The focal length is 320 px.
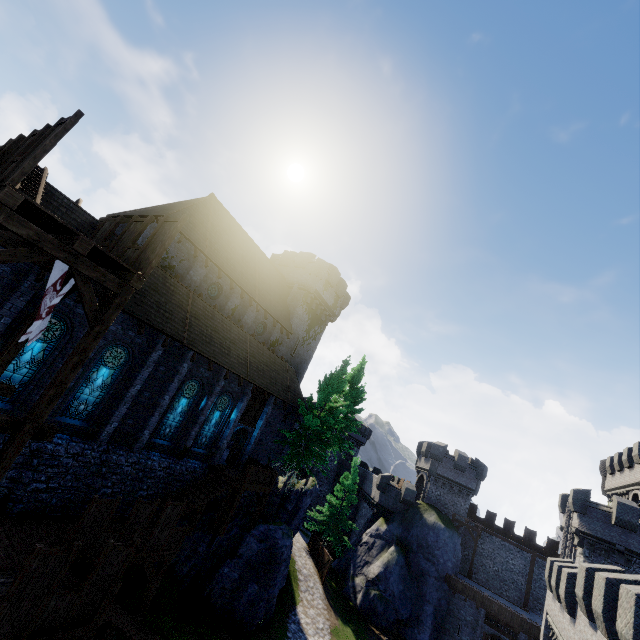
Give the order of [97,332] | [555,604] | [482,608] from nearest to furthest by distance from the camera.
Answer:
[97,332] → [555,604] → [482,608]

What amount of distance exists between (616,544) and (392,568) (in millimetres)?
18367

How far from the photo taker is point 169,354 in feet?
58.0

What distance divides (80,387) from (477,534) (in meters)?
39.2

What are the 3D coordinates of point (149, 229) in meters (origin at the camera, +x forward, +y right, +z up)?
(19.14, -10.20, 5.41)

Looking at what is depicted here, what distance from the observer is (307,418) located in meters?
25.0

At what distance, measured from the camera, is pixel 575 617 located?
50.8 feet

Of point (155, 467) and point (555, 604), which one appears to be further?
point (555, 604)

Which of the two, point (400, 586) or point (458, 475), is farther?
point (458, 475)

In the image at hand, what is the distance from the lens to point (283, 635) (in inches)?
846

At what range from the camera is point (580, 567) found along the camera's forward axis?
14.2 meters

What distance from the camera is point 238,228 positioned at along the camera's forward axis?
89.4 feet

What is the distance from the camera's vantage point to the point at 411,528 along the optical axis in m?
34.4

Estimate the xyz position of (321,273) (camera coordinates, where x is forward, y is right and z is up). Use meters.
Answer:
(32.31, 0.15, 4.70)

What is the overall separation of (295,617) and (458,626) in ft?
52.7

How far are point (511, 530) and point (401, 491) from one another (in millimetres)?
12887

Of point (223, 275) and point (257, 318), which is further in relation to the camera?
point (257, 318)

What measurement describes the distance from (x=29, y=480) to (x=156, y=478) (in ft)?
19.4

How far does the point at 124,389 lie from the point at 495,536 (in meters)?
41.2

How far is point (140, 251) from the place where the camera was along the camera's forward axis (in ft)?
31.1

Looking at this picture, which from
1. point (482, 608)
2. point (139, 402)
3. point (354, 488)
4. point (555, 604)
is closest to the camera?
point (139, 402)

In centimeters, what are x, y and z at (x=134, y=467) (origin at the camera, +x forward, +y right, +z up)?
(1648, -956, -760)

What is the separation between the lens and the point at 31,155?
23.0ft
